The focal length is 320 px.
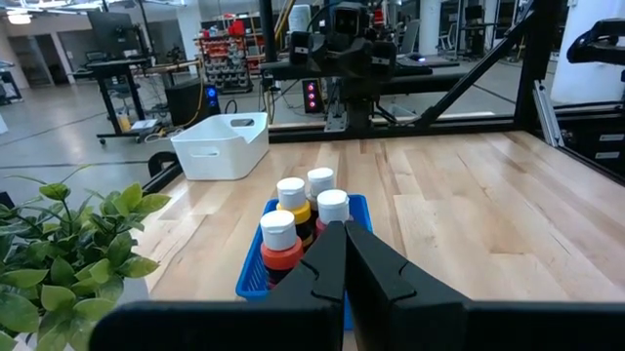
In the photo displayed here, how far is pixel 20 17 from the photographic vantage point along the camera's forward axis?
467.1 centimetres

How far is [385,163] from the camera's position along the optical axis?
0.594 meters

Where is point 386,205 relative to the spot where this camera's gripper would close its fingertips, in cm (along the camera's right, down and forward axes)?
(9.1, 1.9, 34.4)

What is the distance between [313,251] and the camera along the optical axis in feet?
0.266

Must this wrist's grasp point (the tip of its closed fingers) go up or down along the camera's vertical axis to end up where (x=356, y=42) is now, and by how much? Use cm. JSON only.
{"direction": "up", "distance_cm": 24.1}

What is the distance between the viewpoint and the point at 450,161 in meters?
0.576

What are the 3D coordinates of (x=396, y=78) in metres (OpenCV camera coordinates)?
(0.297, -0.365, 1.150)

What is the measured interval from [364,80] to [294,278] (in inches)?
26.35

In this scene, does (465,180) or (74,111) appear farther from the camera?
(74,111)

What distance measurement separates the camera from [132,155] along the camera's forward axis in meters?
3.708

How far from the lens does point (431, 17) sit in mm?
4188

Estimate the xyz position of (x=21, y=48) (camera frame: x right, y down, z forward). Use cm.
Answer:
(-453.1, -201.4, 484.2)

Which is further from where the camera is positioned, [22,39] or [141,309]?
[22,39]

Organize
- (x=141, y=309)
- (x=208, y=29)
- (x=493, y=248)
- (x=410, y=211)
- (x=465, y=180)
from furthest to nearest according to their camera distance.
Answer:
(x=208, y=29)
(x=465, y=180)
(x=410, y=211)
(x=493, y=248)
(x=141, y=309)

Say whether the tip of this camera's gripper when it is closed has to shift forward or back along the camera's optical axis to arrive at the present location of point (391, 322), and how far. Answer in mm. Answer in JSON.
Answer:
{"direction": "back", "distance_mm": 50}

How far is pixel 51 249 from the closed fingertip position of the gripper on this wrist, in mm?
211

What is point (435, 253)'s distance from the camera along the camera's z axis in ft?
1.140

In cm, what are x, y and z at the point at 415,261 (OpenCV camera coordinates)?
(10.8, 9.0, 33.9)

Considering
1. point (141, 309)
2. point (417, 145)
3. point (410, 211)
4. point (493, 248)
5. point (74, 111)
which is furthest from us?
point (74, 111)

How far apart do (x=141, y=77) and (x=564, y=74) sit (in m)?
5.726

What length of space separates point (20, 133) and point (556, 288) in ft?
21.264

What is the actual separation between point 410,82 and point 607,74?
3020 millimetres

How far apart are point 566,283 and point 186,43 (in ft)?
17.664

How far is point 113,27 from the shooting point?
11.893 ft

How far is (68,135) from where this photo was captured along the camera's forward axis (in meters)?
4.697

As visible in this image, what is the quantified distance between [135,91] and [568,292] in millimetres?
5082
